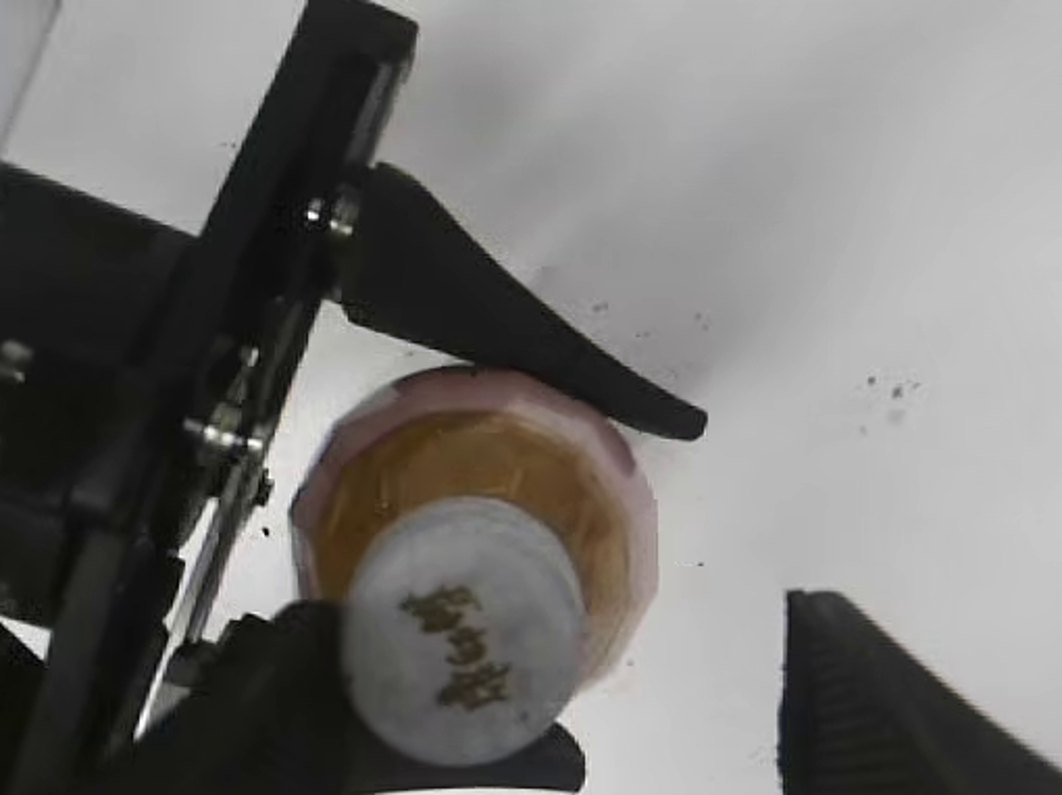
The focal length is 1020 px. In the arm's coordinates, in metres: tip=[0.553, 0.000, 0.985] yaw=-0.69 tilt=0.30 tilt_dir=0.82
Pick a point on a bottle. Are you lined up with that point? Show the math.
Bottle: at (475, 515)
Spot straight below the gripper: (570, 676)
Error right in the picture ≈ -0.011 m
Error up in the picture ≈ 0.020 m
Picture right, in the arm's axes = (cos(yaw), sin(yaw)) = (cos(-0.69), sin(-0.69)) = (0.771, -0.637)
Picture up, in the arm's axes = (-sin(yaw), cos(yaw)) = (0.637, 0.771)
Move = error right × picture right + error up × picture up = -0.011 × (0.771, -0.637) + 0.020 × (0.637, 0.771) = (0.004, 0.022) m
Goal = tip + move = (0.553, 0.000) + (0.004, 0.022) = (0.557, 0.022) m
Length of the move = √(0.004² + 0.022²) = 0.022 m
Lined up (within 0.02 m)? 0.022 ≥ 0.02, so no
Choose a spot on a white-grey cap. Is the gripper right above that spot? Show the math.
White-grey cap: at (465, 614)
Spot straight below the gripper: (570, 676)
Error right in the picture ≈ -0.012 m
Error up in the picture ≈ 0.010 m
Picture right, in the arm's axes = (cos(yaw), sin(yaw)) = (cos(-0.69), sin(-0.69)) = (0.771, -0.637)
Picture up, in the arm's axes = (-sin(yaw), cos(yaw)) = (0.637, 0.771)
Move = error right × picture right + error up × picture up = -0.012 × (0.771, -0.637) + 0.010 × (0.637, 0.771) = (-0.003, 0.015) m
Goal = tip + move = (0.553, 0.000) + (-0.003, 0.015) = (0.550, 0.015) m
Length of the move = √((-0.003)² + 0.015²) = 0.015 m
Lined up (within 0.02 m)? 0.015 < 0.02, so yes
